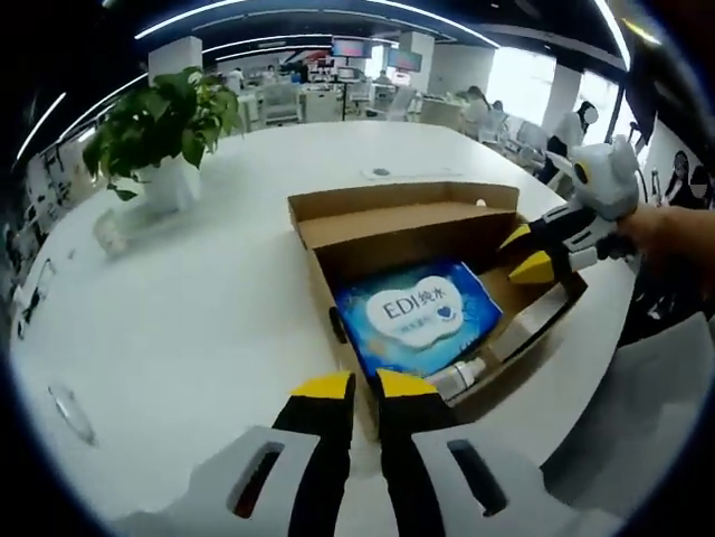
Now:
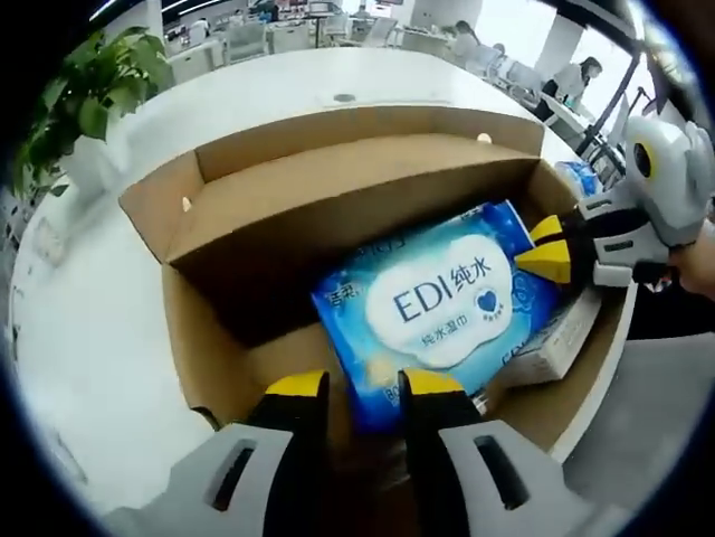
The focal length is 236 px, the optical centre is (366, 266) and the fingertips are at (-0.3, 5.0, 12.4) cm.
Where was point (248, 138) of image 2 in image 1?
[323, 197]
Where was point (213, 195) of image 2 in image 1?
[304, 228]
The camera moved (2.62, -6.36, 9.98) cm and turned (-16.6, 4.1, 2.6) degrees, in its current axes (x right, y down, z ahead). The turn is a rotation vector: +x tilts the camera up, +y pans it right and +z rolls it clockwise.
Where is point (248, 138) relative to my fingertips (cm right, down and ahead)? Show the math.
Same point in image 1: (323, 197)
Lens distortion: too large to triangulate
Depth ≈ 18.2 cm
Right of the camera ≈ -11.3 cm
Down from the camera ≈ -12.3 cm
Offset = (right, down, depth) - fingertips = (-11.3, -12.3, 18.2) - (-0.3, 5.0, 12.4) = (-11.0, -17.3, 5.8) cm
Would the fingertips close on that exact spot? no
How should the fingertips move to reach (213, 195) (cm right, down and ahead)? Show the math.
Same point in image 1: (304, 228)
Lens distortion: too large to triangulate
Depth ≈ 14.0 cm
Right of the camera ≈ -11.1 cm
Down from the camera ≈ -5.2 cm
Offset = (right, down, depth) - fingertips = (-11.1, -5.2, 14.0) - (-0.3, 5.0, 12.4) = (-10.8, -10.2, 1.6) cm
Would the fingertips close on that exact spot? no
